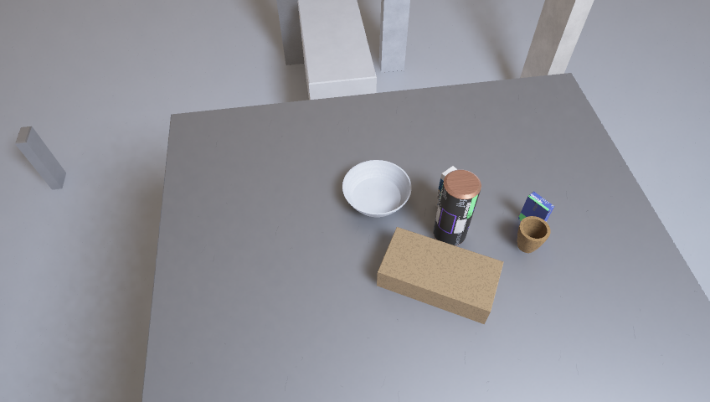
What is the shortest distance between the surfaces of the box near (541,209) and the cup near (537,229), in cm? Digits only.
0.8
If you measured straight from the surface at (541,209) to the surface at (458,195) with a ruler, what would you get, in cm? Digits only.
16.6
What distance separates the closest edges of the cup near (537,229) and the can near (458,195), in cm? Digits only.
7.3
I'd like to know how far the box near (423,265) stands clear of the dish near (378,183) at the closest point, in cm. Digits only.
3.6
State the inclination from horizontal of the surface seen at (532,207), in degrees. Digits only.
90
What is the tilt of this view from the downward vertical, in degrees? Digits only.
36
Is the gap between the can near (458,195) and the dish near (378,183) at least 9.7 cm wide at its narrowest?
Nope
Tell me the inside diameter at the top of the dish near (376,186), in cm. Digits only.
11.0
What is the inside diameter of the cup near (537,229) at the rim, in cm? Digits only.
3.6
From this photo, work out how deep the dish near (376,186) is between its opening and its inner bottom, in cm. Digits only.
2.8
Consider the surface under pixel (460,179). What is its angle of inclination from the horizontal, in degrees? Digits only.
0
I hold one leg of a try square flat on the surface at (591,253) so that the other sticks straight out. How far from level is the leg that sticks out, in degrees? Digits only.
90
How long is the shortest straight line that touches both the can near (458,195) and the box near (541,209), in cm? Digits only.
9.3
